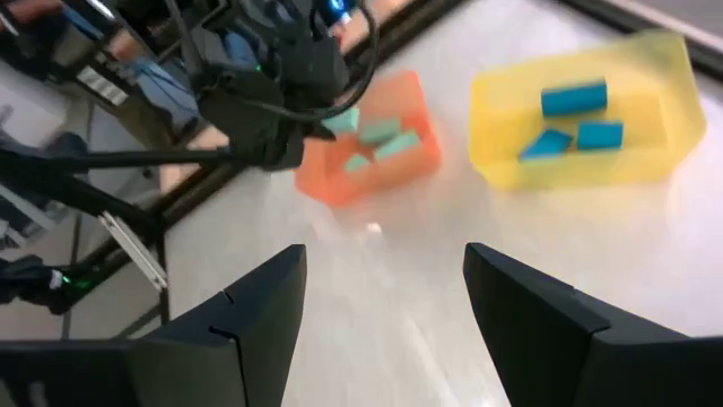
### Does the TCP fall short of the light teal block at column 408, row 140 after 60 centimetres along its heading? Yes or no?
no

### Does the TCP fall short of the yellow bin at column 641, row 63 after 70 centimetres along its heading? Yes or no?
no

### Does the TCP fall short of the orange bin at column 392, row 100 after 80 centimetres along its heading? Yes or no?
no

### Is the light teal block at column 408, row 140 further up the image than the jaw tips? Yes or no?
yes

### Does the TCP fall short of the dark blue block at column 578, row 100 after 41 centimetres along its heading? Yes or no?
no

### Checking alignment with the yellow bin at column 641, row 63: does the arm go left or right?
right

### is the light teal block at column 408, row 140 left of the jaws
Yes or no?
no

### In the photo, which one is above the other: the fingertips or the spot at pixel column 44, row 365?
the fingertips

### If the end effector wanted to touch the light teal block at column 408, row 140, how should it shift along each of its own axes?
right by 5.0 centimetres, down by 3.5 centimetres, forward by 36.4 centimetres

